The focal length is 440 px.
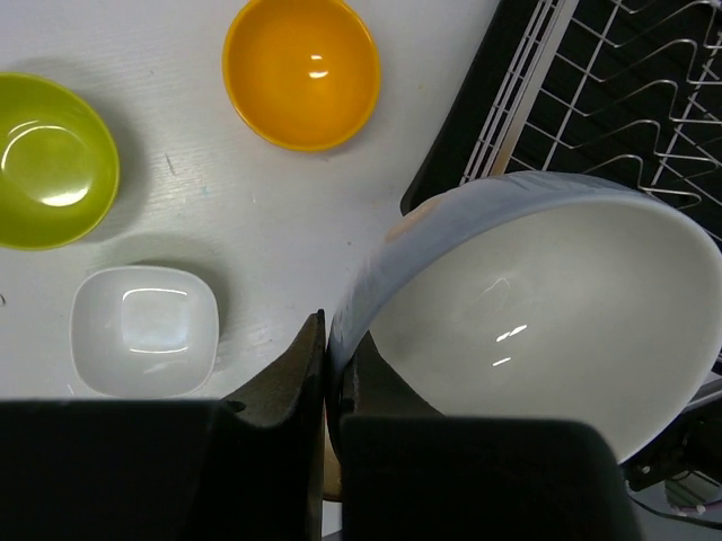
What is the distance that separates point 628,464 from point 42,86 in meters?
0.663

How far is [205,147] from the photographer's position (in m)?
0.355

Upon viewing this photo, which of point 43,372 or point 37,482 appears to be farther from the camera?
point 43,372

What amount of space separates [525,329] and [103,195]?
30.3 cm

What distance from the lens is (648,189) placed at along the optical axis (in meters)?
0.392

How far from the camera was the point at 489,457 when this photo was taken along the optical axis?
32 mm

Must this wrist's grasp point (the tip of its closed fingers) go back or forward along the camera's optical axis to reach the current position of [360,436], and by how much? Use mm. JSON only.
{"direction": "back", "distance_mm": 116}

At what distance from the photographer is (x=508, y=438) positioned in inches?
1.28

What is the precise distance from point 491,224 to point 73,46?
0.366 m

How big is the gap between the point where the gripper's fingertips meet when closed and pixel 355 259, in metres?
0.252

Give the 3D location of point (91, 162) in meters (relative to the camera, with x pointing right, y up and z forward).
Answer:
(-0.200, 0.083, 0.327)

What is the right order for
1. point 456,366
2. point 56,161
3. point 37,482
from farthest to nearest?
point 56,161 → point 456,366 → point 37,482

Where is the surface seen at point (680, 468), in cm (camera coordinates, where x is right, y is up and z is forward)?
(38.2, -23.2, 51.9)

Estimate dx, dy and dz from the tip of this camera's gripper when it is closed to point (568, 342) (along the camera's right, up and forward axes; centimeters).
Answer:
(8.6, -0.9, 2.0)

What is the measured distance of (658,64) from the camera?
0.378 metres

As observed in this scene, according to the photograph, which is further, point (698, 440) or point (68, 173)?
point (698, 440)

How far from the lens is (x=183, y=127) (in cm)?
34.9

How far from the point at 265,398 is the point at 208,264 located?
1.028ft

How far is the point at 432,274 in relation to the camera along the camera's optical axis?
0.534ft

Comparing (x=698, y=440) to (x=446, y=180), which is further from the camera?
(x=698, y=440)

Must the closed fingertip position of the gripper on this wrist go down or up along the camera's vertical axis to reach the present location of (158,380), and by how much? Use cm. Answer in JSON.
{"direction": "down", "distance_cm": 6.9}

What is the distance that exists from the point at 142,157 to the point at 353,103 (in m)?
0.171

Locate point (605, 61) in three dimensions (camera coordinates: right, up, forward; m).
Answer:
(0.206, 0.178, 0.366)

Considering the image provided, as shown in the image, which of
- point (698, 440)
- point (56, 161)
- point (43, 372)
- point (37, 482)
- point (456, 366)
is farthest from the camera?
point (698, 440)

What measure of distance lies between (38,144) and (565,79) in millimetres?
412

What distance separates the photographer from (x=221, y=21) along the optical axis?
13.50 inches

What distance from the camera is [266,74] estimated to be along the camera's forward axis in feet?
1.094
